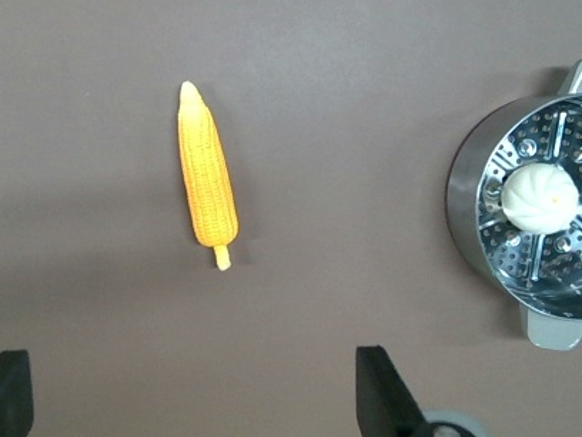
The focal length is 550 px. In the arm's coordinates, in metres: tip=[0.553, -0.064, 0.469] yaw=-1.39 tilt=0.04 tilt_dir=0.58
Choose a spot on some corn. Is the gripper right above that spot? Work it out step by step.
Corn: at (210, 200)
Where the gripper would land: (224, 179)
Gap right in the image ≈ -0.015 m
Gap up in the image ≈ -0.021 m
Image right, in the arm's axes = (cos(yaw), sin(yaw)) = (cos(-1.39), sin(-1.39)) = (0.180, -0.984)
Image up, in the arm's axes = (-sin(yaw), cos(yaw)) = (0.984, 0.180)
Move = gap right × image right + gap up × image up = -0.015 × (0.180, -0.984) + (-0.021) × (0.984, 0.180) = (-0.023, 0.011) m
New position = tip + move = (0.553, -0.064) + (-0.023, 0.011) = (0.530, -0.053) m
Length of the move = √((-0.023)² + 0.011²) = 0.025 m
Lined up (within 0.02 m)? 0.025 ≥ 0.02, so no
